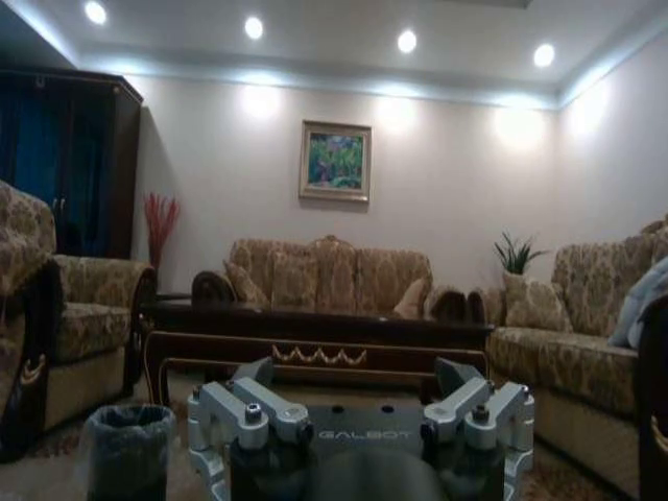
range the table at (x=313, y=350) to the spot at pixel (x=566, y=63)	3.7 meters
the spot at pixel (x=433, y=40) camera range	3.4 meters
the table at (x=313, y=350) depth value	1.6 meters
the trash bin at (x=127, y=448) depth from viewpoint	1.0 meters
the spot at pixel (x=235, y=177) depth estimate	3.7 meters
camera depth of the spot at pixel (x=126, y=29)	3.5 meters
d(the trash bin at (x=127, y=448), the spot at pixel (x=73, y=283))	1.6 meters
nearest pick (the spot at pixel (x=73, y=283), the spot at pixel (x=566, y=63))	the spot at pixel (x=73, y=283)
